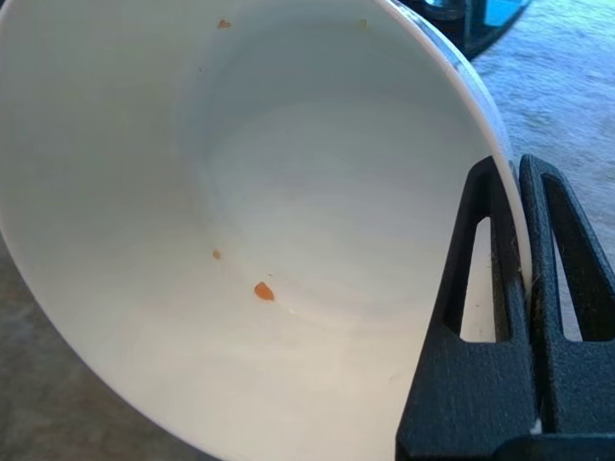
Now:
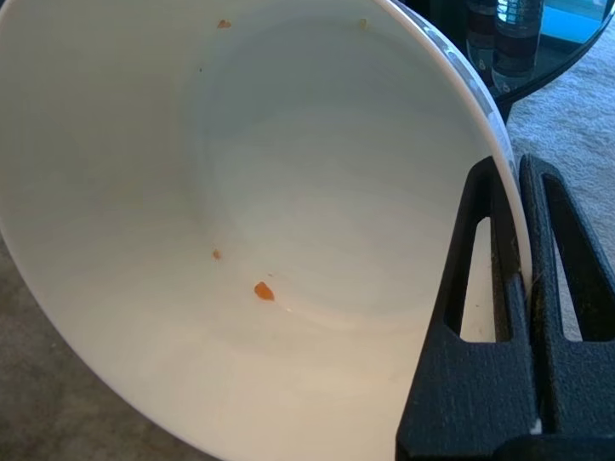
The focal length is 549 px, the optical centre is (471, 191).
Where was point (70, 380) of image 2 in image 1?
[18, 395]
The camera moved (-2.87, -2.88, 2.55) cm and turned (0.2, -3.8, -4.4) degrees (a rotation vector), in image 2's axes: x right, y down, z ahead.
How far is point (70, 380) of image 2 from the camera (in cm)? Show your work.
In image 1: (18, 395)
Lens distortion: small
With the camera's turn undone = (18, 395) rotated by (-0.2, 3.8, 4.4) degrees = (62, 354)
Shift in y = 354 - 380 = -26 px
Pixels from centre = 354 - 191 = 163 px
Depth = (focal length · move down - pixels from centre · move ahead) / shift = (549 · (-2.88) - 163 · 2.55) / (-26) = (-1581.12 - 415.65) / (-26) = -1996.77 / (-26) = 76.8 cm
